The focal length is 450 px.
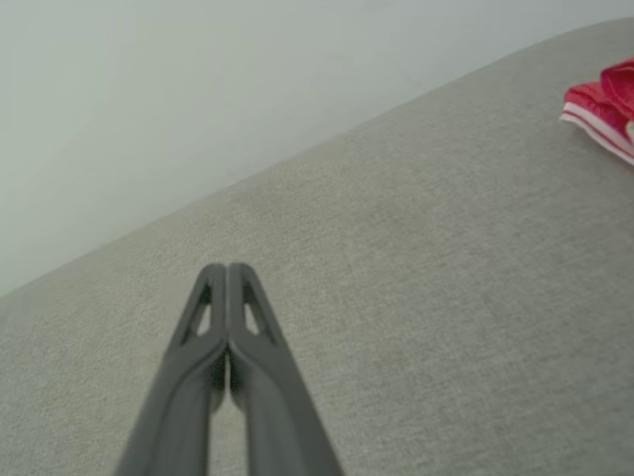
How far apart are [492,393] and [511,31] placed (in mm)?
567

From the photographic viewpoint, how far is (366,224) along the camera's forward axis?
0.311 meters

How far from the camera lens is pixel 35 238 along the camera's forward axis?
687 mm

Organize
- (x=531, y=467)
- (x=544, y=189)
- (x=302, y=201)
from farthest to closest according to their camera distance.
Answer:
(x=302, y=201) > (x=544, y=189) > (x=531, y=467)

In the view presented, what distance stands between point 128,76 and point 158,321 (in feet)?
1.388

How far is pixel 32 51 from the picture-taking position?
549 millimetres

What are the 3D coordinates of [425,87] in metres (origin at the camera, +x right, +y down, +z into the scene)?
(0.141, -0.202, 0.652)

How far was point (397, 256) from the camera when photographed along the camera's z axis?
0.277m

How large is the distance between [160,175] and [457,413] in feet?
1.887

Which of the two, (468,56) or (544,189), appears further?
(468,56)

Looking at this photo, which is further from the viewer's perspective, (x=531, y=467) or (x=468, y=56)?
(x=468, y=56)

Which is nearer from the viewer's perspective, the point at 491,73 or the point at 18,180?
the point at 491,73

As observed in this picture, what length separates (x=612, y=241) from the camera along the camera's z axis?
23.8cm

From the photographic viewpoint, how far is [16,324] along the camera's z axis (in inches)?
15.81

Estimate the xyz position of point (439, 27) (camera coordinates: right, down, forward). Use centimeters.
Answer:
(15.0, -26.7, 61.5)

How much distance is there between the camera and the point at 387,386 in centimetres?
21.3

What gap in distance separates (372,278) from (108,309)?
0.728 ft

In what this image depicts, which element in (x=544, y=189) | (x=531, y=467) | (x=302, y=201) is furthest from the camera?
(x=302, y=201)

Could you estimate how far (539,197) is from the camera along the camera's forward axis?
0.916 ft

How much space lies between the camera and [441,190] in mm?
314

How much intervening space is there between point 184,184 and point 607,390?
1.946 ft

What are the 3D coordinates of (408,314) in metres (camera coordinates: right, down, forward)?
(0.045, 0.039, 0.241)

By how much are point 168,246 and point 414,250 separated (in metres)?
0.230
